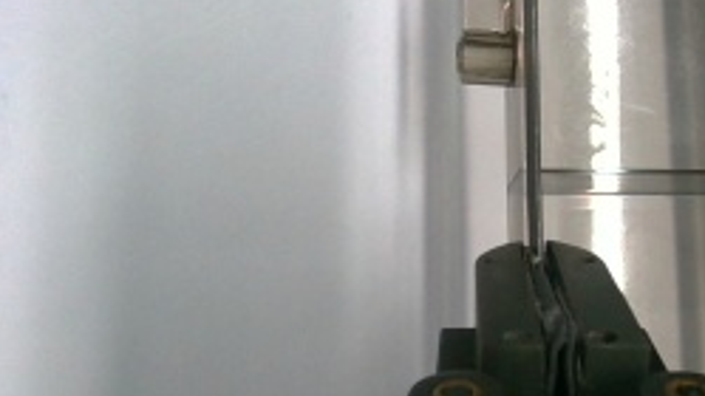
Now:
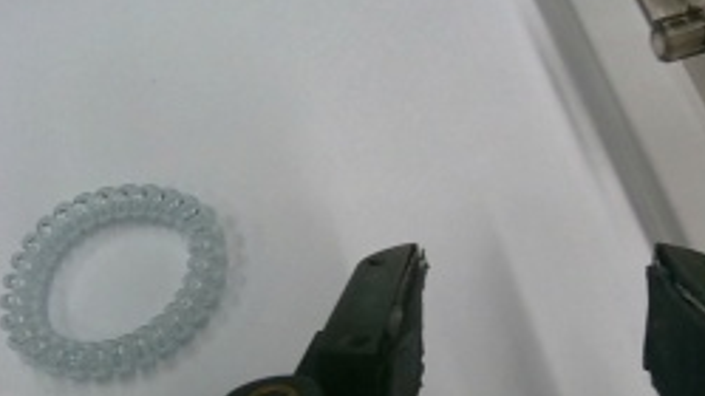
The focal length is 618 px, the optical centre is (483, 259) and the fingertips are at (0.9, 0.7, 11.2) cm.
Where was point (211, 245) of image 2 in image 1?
out of view
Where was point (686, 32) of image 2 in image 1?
[490, 57]
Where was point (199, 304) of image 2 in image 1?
out of view
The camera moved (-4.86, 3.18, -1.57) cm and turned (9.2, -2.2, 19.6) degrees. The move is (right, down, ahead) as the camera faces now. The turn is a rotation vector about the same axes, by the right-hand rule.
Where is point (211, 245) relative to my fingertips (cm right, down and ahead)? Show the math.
Match in image 1: out of view, so can't triangulate
Estimated depth ≈ 16.0 cm
Right of the camera = (x - centre x) × depth / focal length = (211 - 483) × 16.0 / 618 = -7.0 cm
Down from the camera = (y - centre y) × depth / focal length = (245 - 259) × 16.0 / 618 = -0.4 cm
From the fingertips = (right, down, depth) - fingertips = (-7.0, -0.4, 16.0) - (0.9, 0.7, 11.2) = (-7.9, -1.1, 4.8) cm
Between the fingers? no
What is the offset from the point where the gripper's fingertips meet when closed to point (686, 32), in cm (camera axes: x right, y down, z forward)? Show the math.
Match in image 1: (490, 57)
Lens distortion: small
Without the rotation = (490, 57) rotated by (-9.2, 2.2, -19.6) degrees = (463, 165)
Shift in x = 463 - 686 = -223 px
Pixels from centre = 463 - 483 = -20 px
Depth = (focal length × move right - pixels from centre × move ahead) / shift = (618 × (-4.86) - (-20) × (-1.57)) / (-223) = (-3003.48 - 31.4) / (-223) = -3034.88 / (-223) = 13.6 cm
Right of the camera = (x - centre x) × depth / focal length = (686 - 483) × 13.6 / 618 = 4.5 cm
Down from the camera = (y - centre y) × depth / focal length = (32 - 259) × 13.6 / 618 = -5.0 cm
From the fingertips = (right, down, depth) - fingertips = (4.5, -5.0, 13.6) - (0.9, 0.7, 11.2) = (3.6, -5.7, 2.4) cm
Between the fingers? no
